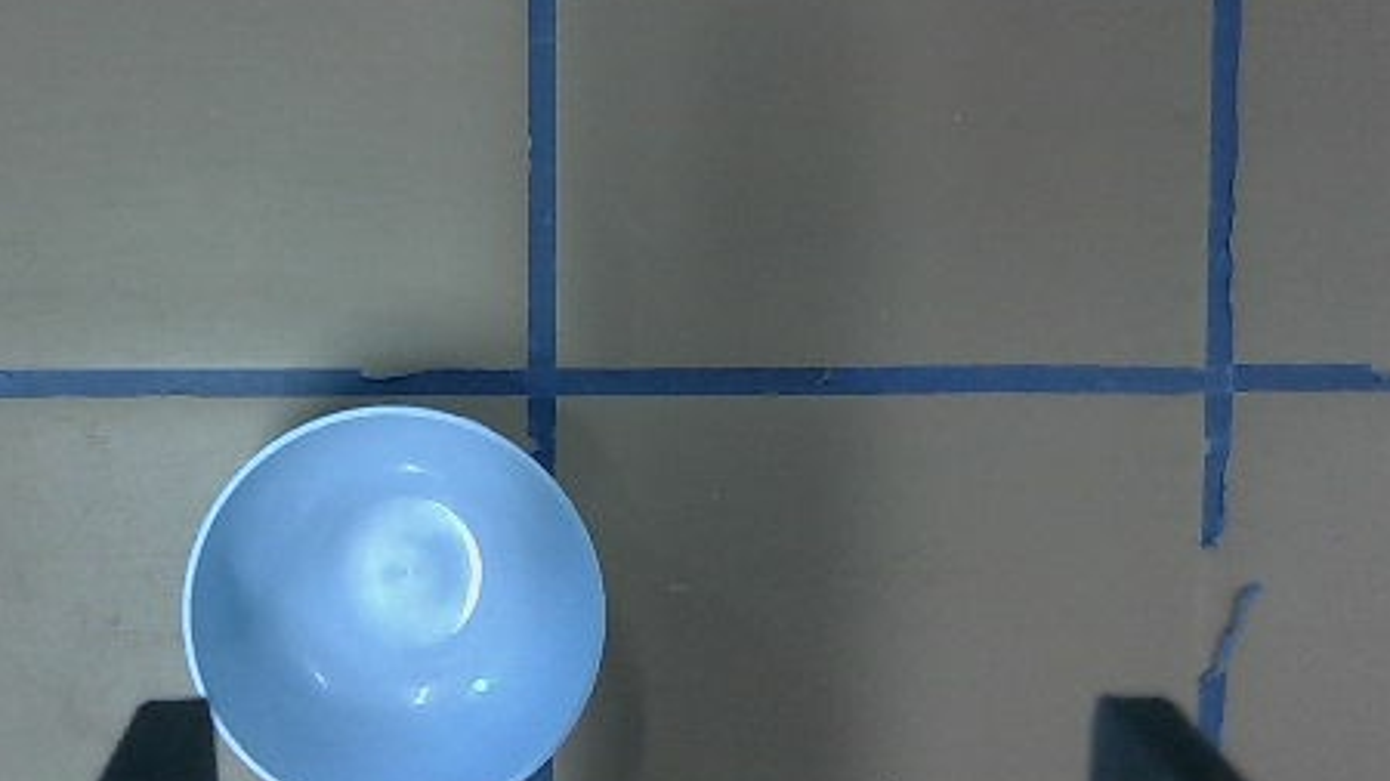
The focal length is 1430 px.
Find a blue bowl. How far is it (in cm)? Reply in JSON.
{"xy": [396, 594], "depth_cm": 51.7}
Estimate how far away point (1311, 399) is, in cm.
50.9
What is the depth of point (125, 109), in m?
0.514
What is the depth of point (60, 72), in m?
0.513
